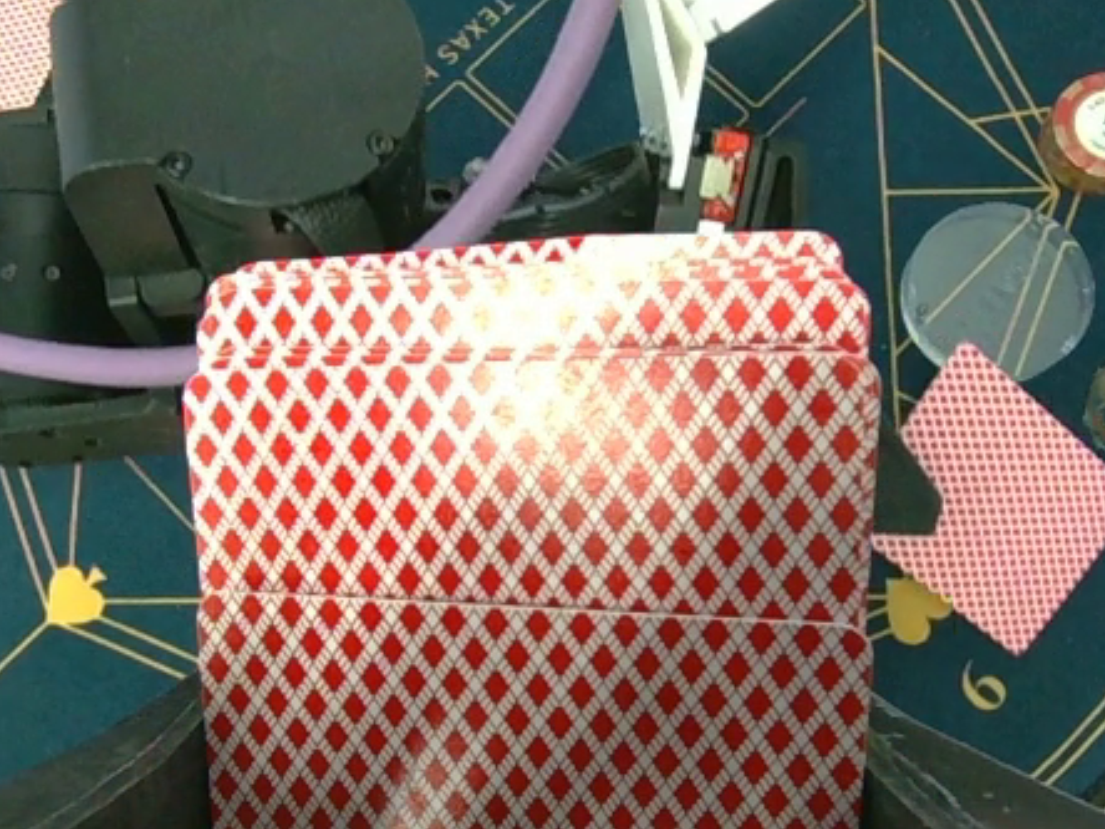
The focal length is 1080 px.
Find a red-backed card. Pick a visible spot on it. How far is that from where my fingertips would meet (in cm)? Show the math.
Where the fingertips would meet: pixel (519, 660), depth ≈ 14.9 cm
Red-backed card: pixel (1039, 501), depth ≈ 36.2 cm
Ahead = object depth − fingertip depth = 36.2 − 14.9 = 21.3 cm
Right of the fingertips ≈ 17.4 cm
Down from the fingertips ≈ -2.7 cm
Total distance = √(ahead² + right² + down²) = √(21.3² + 17.4² + (-2.7)²) = 27.6 cm
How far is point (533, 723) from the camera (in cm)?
9.9
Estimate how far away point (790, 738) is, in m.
0.10
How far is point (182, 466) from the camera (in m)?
0.39
